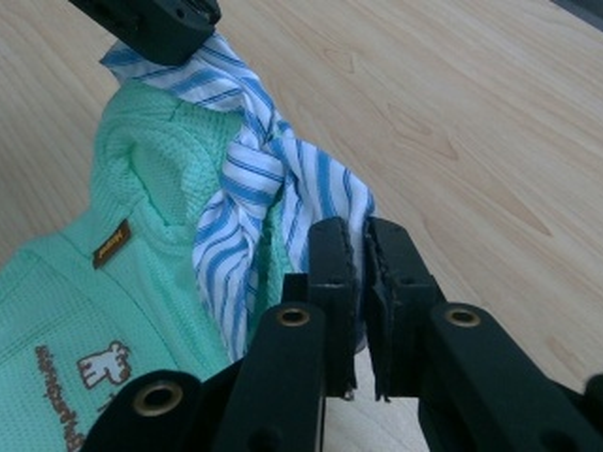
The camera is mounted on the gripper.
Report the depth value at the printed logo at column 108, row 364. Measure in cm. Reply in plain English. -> The printed logo at column 108, row 364 sits about 20.3 cm away.
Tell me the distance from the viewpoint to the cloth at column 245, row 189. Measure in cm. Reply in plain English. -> Somewhere near 10.8 cm.
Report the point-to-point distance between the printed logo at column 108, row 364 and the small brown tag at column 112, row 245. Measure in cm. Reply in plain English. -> 6.1 cm or so.
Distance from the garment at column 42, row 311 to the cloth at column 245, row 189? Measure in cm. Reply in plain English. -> About 17.0 cm apart.
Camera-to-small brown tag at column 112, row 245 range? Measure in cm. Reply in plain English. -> 22.5 cm from the camera.
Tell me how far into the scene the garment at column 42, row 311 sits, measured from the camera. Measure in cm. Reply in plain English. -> Roughly 21.6 cm from the viewpoint.
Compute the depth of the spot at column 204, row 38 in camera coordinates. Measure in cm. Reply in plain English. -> Around 12.9 cm.
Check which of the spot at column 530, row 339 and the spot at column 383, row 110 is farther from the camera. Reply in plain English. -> the spot at column 383, row 110
